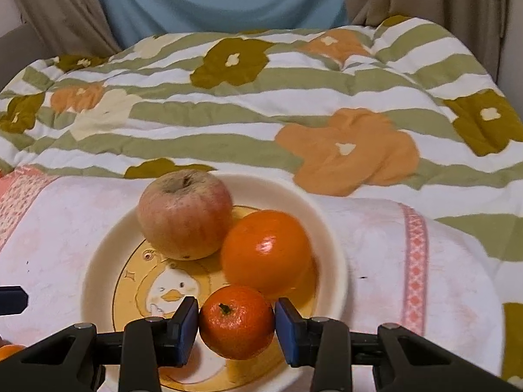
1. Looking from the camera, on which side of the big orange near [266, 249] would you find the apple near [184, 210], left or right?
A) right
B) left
B) left
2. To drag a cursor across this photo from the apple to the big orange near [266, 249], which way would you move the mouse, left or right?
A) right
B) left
A) right
